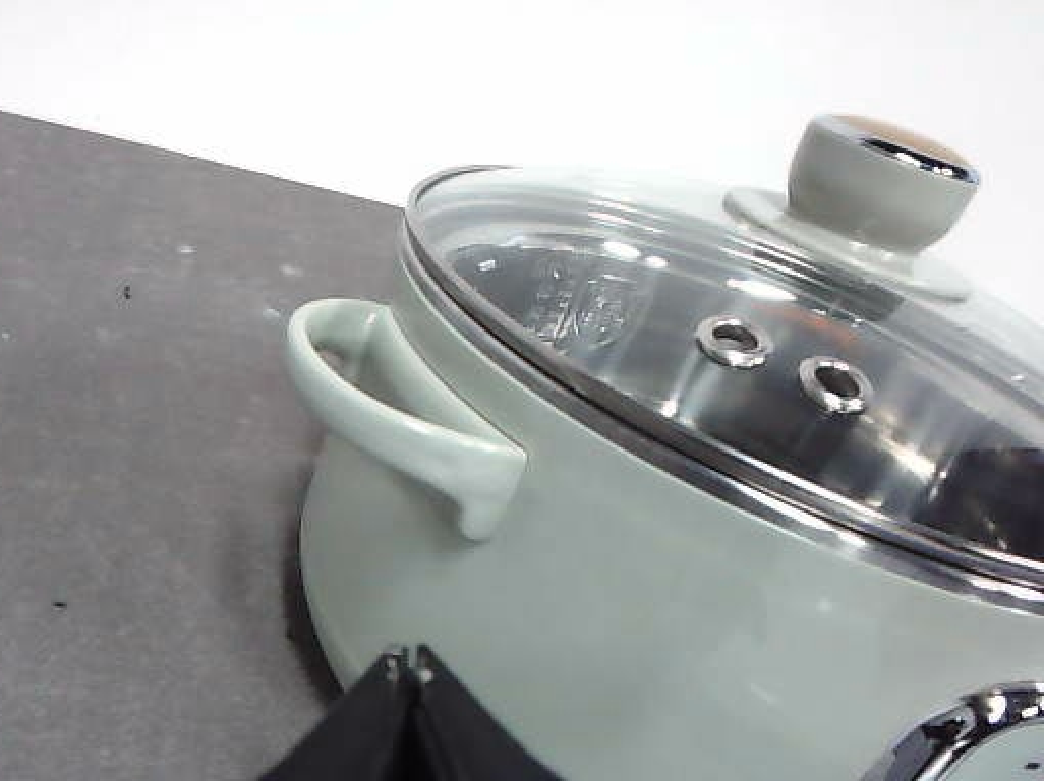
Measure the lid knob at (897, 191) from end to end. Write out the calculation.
Actual size ≈ 4.3 cm
Endpoints: (796, 153), (957, 215)
Size in pixels = √((957 − 796)² + (215 − 153)²) = 173 px
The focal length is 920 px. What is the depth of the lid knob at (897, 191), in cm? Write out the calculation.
Distance = focal length × actual size / size in pixels = 920 × 4.3 / 173 = 22.9 cm
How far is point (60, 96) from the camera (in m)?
0.675
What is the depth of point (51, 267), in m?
0.486
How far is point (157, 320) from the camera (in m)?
0.471
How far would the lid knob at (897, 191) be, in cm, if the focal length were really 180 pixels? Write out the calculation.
Distance = focal length × actual size / size in pixels = 180 × 4.3 / 173 = 4.5 cm
